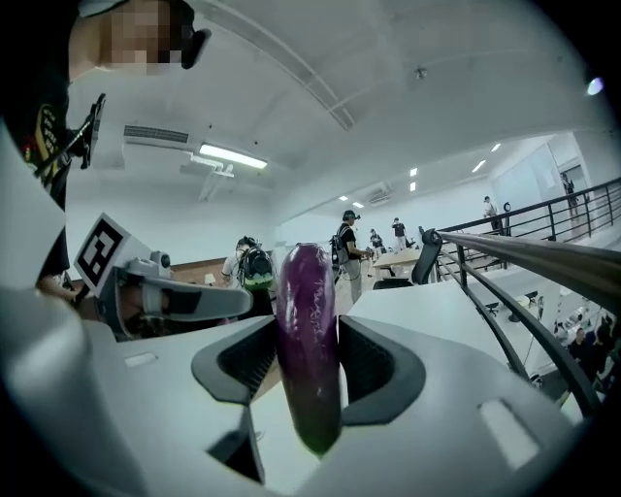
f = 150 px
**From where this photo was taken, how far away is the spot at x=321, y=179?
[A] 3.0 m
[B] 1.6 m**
[A]

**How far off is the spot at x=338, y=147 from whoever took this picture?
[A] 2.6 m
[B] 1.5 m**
[A]

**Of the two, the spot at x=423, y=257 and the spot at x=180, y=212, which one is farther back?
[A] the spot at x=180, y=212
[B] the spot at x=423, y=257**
[A]

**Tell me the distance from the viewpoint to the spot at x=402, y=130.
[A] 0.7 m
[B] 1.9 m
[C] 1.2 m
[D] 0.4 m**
[B]

